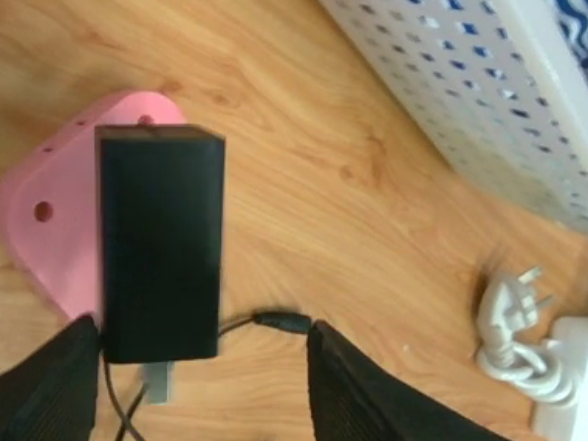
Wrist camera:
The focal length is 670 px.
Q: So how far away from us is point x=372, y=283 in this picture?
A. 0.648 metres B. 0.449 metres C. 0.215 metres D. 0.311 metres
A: D. 0.311 metres
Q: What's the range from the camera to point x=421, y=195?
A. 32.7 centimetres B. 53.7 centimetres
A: A. 32.7 centimetres
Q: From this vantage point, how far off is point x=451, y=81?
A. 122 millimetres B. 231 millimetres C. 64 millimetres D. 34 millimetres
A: B. 231 millimetres
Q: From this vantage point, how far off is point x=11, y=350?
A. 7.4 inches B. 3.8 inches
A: A. 7.4 inches
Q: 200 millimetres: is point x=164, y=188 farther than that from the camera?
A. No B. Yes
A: A. No
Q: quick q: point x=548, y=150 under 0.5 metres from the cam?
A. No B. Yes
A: B. Yes
